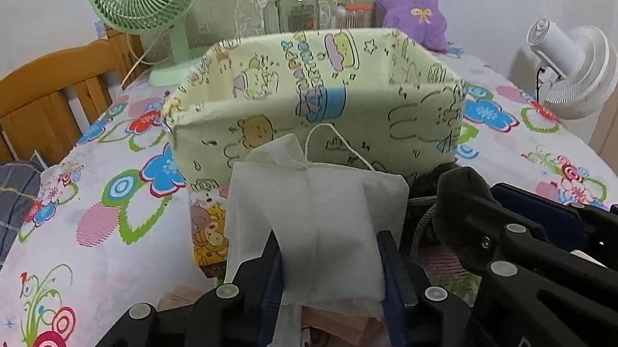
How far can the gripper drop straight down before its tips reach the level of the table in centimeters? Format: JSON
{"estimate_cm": 6.3}
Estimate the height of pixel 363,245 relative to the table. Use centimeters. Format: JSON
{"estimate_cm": 8.0}
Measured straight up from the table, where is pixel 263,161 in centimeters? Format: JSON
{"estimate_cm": 9.1}
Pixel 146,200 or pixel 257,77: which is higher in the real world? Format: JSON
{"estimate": "pixel 257,77"}
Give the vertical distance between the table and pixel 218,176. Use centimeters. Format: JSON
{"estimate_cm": 5.0}
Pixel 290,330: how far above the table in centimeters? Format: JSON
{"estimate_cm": 1.9}
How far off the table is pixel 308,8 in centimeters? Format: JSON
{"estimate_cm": 8.9}
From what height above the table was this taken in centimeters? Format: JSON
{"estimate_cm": 17.1}
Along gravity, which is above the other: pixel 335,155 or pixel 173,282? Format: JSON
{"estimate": "pixel 335,155"}
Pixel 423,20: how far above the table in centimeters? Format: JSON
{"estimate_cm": 6.1}
